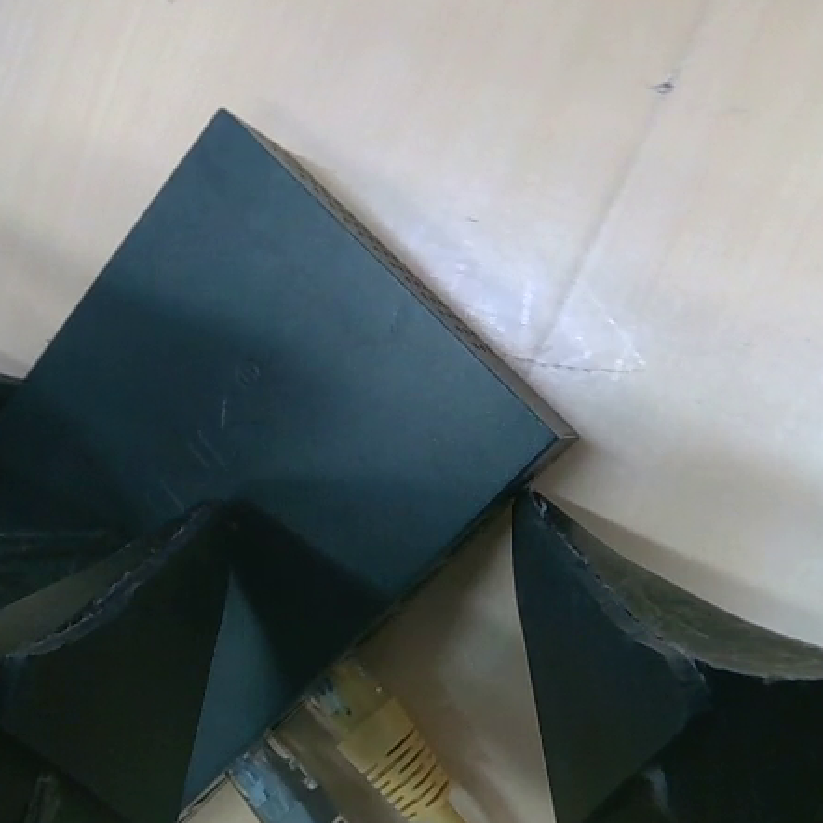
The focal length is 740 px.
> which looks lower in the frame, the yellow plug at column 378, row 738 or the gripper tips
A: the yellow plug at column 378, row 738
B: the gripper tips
A
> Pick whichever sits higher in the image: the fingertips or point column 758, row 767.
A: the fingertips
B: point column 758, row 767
A
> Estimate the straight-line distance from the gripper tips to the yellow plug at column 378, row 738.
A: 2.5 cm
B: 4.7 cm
B
